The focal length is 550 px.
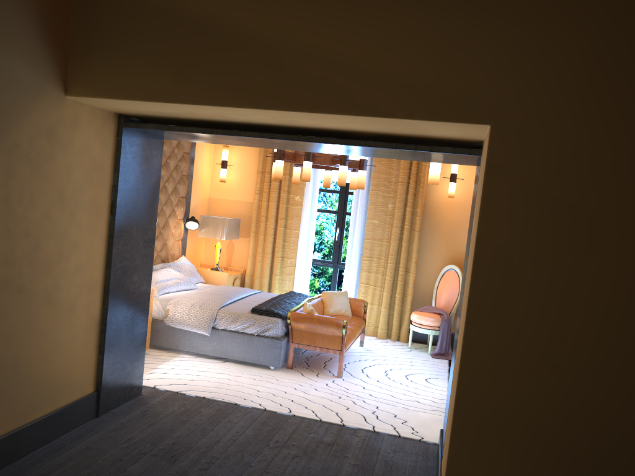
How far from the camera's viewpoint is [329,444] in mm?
3993

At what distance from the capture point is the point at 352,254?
7757mm

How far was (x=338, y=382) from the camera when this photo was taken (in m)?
5.43

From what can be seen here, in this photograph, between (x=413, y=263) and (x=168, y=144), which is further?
(x=413, y=263)

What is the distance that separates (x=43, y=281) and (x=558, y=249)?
293cm

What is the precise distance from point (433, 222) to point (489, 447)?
16.3 ft

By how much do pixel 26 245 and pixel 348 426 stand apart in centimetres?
267

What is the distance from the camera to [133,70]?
322 centimetres

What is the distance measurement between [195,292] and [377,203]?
2781 millimetres

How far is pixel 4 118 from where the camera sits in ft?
9.54

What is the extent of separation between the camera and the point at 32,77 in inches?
120

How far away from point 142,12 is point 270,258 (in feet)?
16.3

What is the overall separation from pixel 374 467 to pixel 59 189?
2715 mm

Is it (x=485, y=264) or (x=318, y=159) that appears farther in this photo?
(x=318, y=159)

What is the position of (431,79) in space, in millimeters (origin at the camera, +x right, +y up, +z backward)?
(589, 879, -2832)

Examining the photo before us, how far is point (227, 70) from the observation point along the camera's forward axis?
3087 mm

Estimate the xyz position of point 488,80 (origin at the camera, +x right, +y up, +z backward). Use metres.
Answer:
(0.86, 0.85, -2.77)

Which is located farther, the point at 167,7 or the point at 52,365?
the point at 52,365

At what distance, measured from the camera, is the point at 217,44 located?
3093mm

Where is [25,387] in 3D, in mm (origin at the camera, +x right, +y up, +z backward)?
(-1755, -826, -3300)

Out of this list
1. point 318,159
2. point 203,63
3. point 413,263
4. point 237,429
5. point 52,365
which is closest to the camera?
point 203,63

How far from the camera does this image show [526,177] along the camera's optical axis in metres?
2.75

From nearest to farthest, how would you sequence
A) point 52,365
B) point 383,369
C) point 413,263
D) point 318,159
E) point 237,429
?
point 52,365 < point 237,429 < point 318,159 < point 383,369 < point 413,263
